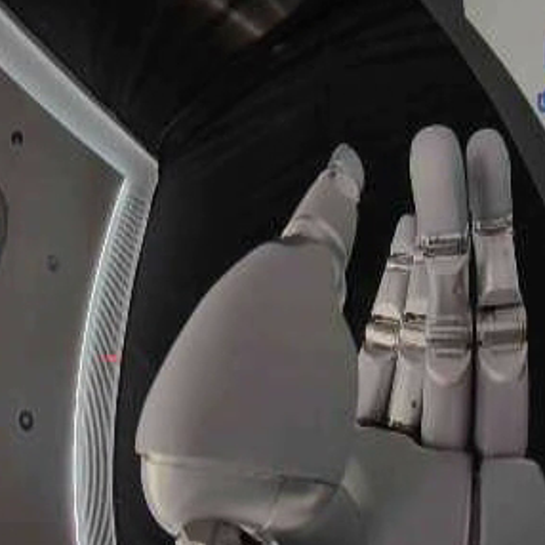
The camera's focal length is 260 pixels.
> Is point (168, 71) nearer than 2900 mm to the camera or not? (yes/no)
yes
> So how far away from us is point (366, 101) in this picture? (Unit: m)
0.862
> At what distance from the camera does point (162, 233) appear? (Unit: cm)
147.7
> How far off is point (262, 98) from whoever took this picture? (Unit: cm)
122.7
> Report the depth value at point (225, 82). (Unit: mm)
1294
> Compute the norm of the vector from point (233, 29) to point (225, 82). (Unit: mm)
260
